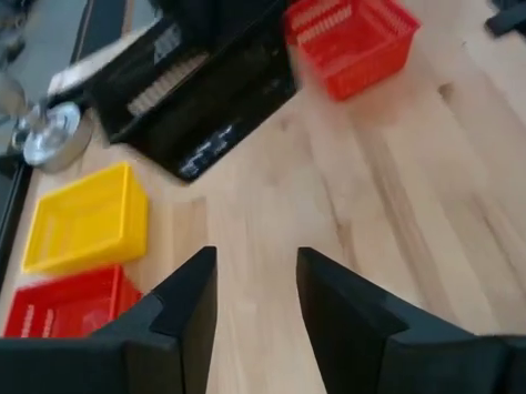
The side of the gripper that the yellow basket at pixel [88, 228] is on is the left.
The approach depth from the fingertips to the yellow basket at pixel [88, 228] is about 35.7 centimeters.
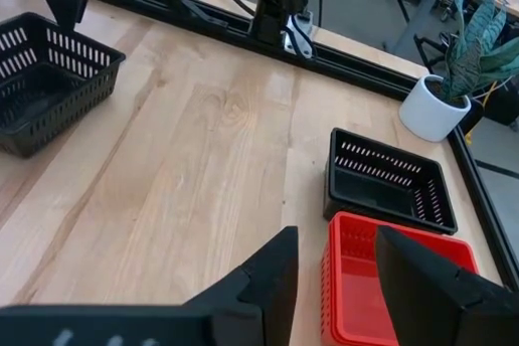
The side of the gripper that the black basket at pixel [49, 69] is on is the left.
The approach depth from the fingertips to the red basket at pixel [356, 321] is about 14.7 centimeters.
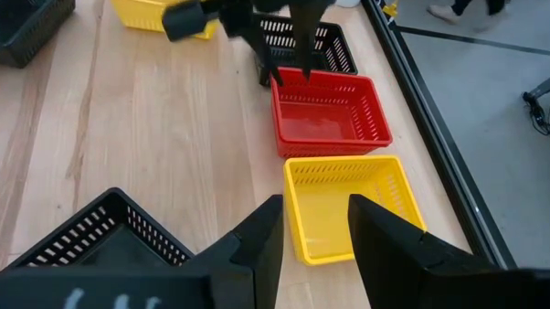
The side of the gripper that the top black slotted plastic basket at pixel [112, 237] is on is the left.
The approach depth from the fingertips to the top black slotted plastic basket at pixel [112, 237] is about 15.0 centimeters.
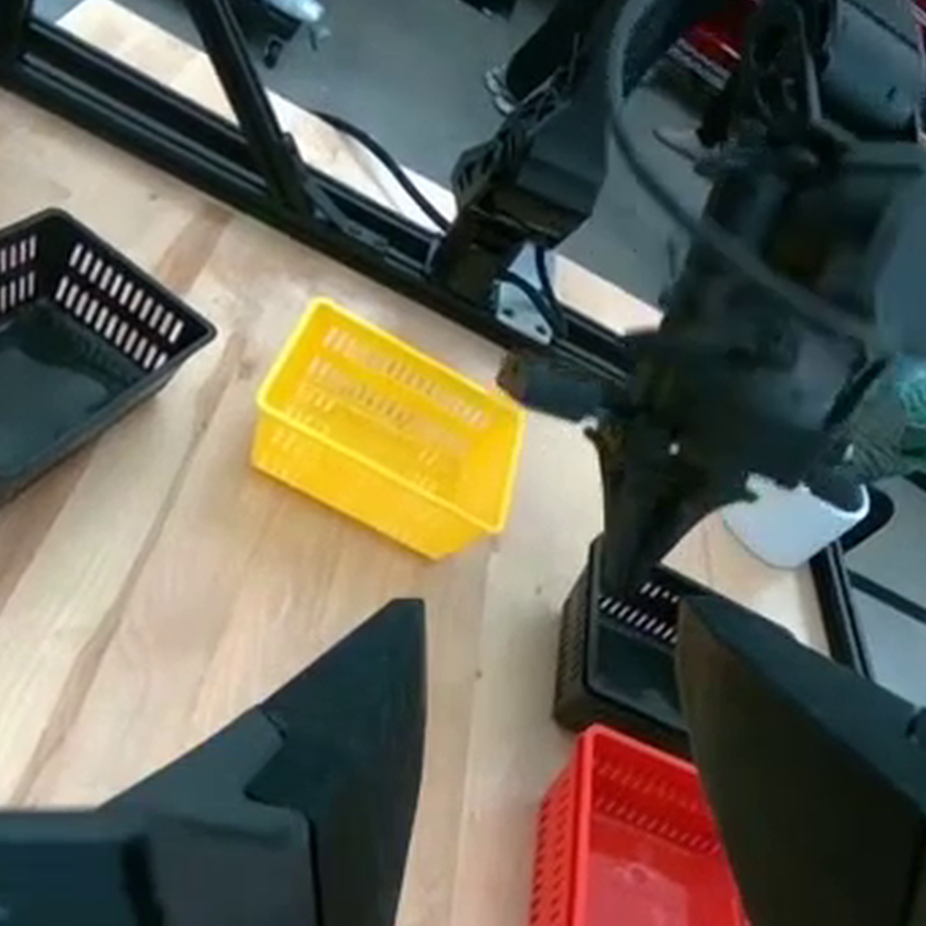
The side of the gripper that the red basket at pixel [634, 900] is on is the right.
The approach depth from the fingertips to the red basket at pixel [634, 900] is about 24.4 centimeters.
